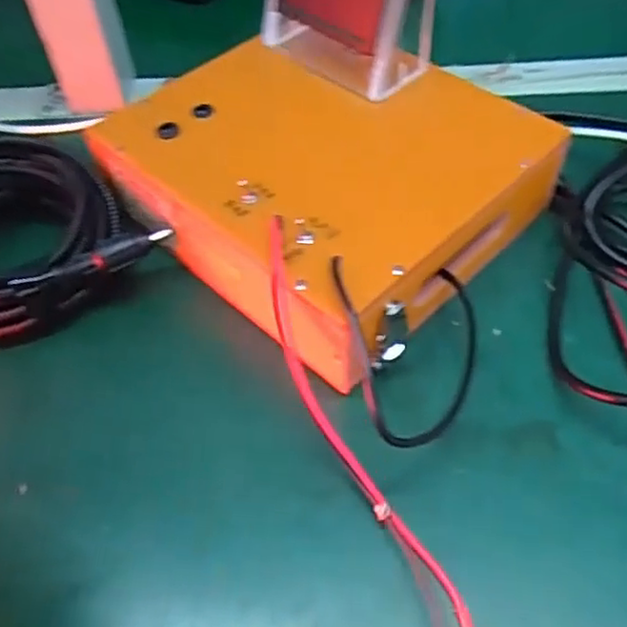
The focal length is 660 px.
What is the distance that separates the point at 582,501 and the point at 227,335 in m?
0.199

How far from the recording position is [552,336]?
1.117ft

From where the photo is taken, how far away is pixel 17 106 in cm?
48.3

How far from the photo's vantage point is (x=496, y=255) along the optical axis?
37.1cm

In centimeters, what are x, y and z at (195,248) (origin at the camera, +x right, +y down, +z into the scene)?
(-6.3, -3.5, 35.1)

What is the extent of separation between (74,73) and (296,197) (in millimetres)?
222

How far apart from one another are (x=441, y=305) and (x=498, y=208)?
0.190 feet

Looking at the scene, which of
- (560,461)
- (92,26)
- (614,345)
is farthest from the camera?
(92,26)

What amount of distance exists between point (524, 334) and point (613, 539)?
10.5 cm

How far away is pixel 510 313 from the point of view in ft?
1.148

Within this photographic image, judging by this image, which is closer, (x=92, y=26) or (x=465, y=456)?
(x=465, y=456)

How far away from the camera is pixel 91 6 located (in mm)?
413

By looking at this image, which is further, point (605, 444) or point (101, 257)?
point (101, 257)

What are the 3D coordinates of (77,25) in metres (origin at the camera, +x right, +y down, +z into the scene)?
(-0.151, -0.185, 0.422)

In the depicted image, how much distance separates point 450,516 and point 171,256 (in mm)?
204

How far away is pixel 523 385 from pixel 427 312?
0.060 meters

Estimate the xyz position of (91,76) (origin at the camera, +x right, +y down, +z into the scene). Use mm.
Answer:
(-153, -163, 453)

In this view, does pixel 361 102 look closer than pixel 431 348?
No

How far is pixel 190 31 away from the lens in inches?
26.08

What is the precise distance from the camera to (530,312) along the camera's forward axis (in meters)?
0.350

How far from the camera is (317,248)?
30.7 centimetres

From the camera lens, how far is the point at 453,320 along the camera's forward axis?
1.157ft

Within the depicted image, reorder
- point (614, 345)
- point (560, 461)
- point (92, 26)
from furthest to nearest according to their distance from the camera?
1. point (92, 26)
2. point (614, 345)
3. point (560, 461)
